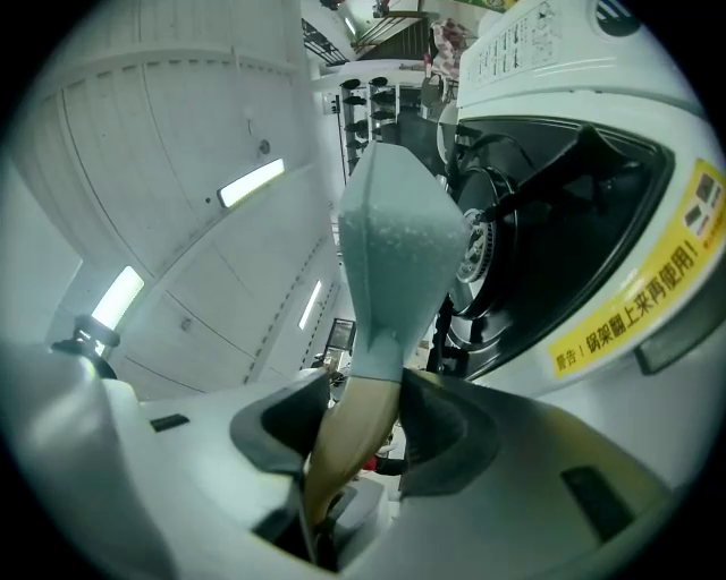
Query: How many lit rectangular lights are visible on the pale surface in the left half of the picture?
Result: Three lit rectangular lights are visible there.
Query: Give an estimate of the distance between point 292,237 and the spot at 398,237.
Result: Roughly 3.36 metres.
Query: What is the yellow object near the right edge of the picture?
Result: A warning label with Chinese text.
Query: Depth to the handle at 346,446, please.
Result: Somewhere near 0.07 metres.
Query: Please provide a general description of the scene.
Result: A fisheye view shows a gripper with dark-lined jaws holding a spatula-like utensil with a pale blue-green head and a tan handle. To the right is a white appliance with a black recessed area and a yellow label bearing Chinese text, while a white ceiling with bright lights occupies the left side. Further furnishings and a staircase-like structure appear in the background at the top.
